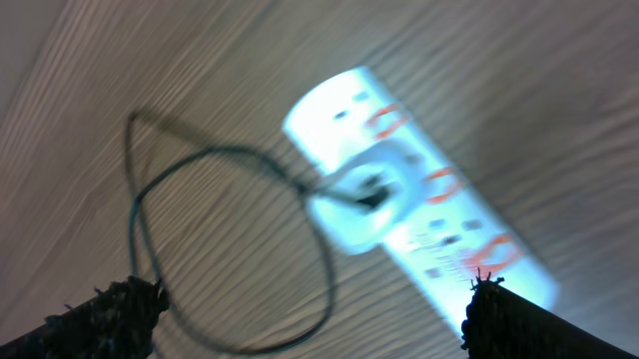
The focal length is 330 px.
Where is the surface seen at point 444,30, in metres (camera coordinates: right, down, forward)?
(0.086, -0.099, 0.215)

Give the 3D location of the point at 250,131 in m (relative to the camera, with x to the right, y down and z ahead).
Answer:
(-0.056, -0.040, 0.275)

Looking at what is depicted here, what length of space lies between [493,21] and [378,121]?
9.6 centimetres

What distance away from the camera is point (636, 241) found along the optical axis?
19.6 cm

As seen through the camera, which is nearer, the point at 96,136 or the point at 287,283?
the point at 287,283

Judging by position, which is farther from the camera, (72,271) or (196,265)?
(72,271)

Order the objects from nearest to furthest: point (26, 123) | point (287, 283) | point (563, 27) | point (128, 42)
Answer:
point (563, 27) → point (287, 283) → point (128, 42) → point (26, 123)

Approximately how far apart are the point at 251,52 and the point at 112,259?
272 mm

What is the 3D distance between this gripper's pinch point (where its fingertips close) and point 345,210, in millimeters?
101

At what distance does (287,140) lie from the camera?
0.265m

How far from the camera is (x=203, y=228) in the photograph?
30.5 centimetres

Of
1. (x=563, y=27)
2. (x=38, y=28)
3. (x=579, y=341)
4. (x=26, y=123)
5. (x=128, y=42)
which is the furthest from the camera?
(x=26, y=123)

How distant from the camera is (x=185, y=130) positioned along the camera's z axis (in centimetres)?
29.7

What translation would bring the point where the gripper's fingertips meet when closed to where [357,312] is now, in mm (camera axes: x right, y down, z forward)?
(34, 75, 170)

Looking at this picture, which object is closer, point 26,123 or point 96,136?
point 96,136

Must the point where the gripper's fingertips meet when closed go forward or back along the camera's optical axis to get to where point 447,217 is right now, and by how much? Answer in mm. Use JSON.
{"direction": "forward", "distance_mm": 112}

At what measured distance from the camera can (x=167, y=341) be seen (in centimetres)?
34.1

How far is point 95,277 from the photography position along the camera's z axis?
1.199 ft

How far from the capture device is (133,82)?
31.0cm

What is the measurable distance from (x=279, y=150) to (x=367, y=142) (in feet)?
0.274

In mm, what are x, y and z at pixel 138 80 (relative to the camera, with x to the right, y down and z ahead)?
(-170, -93, 307)

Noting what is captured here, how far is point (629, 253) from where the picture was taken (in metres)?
0.198

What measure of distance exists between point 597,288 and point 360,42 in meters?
0.227

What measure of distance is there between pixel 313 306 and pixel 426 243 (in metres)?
0.120

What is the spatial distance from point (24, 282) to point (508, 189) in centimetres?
55.5

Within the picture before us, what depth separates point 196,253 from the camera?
31.2cm

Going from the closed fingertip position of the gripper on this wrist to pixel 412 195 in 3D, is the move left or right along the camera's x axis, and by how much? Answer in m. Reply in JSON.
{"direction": "right", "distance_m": 0.055}
